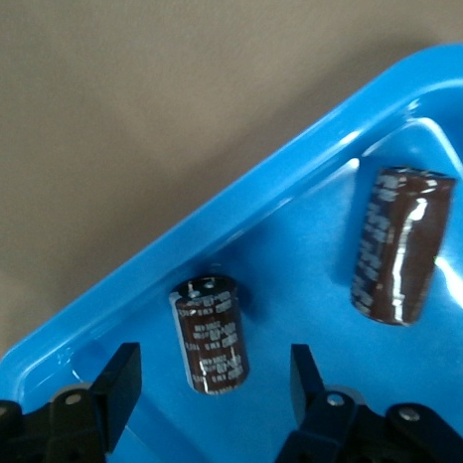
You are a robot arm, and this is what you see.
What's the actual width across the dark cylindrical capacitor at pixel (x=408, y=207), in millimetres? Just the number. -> 29
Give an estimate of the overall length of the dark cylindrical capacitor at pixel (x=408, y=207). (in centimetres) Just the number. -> 6.3
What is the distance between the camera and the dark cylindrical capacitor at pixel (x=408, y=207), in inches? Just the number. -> 5.6
